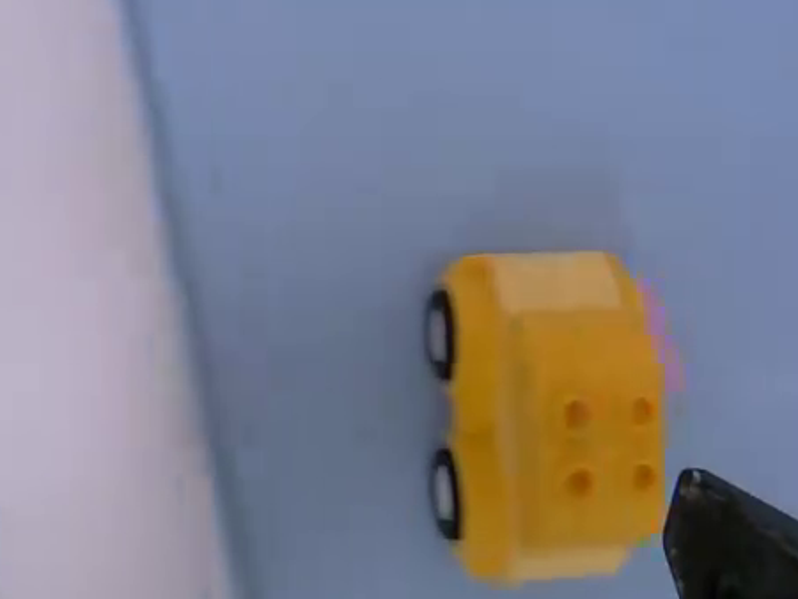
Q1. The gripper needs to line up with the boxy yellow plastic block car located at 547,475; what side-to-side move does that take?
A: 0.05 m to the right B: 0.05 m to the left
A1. A: 0.05 m to the right

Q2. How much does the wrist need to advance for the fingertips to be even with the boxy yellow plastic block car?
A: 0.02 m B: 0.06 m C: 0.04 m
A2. B: 0.06 m

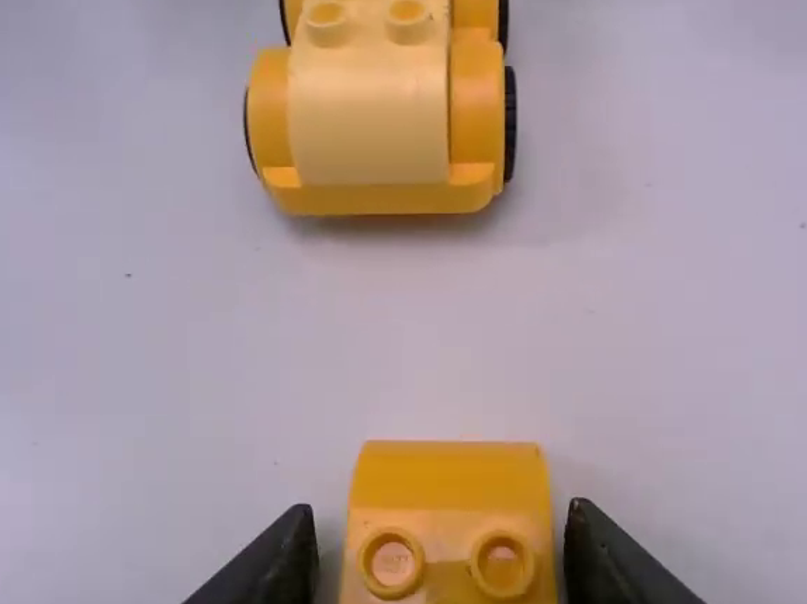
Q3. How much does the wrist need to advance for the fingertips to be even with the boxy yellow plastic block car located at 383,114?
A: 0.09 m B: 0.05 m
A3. B: 0.05 m

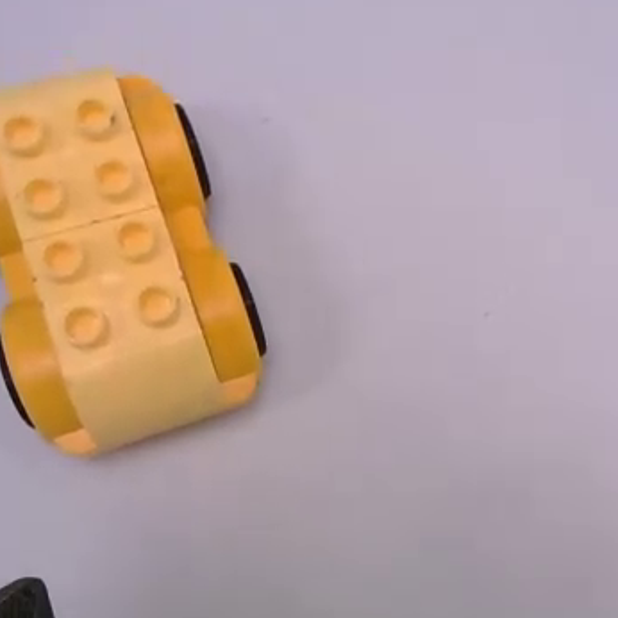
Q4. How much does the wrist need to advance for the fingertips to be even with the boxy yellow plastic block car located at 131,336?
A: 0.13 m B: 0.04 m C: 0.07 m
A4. C: 0.07 m

